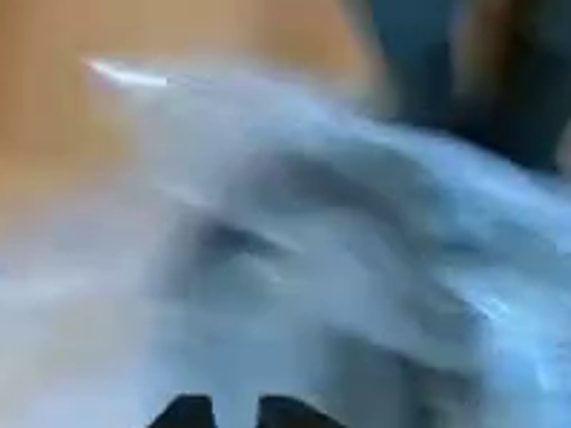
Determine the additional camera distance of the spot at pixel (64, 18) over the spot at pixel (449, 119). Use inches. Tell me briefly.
Looks like 5.3 inches.
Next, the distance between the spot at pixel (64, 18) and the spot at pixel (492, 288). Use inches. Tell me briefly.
About 7.9 inches.
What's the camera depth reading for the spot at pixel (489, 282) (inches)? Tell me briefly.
That's 8.4 inches.
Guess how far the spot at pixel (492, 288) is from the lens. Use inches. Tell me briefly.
The depth is 8.4 inches.
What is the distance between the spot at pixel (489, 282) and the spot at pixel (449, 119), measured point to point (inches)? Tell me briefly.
About 1.5 inches.
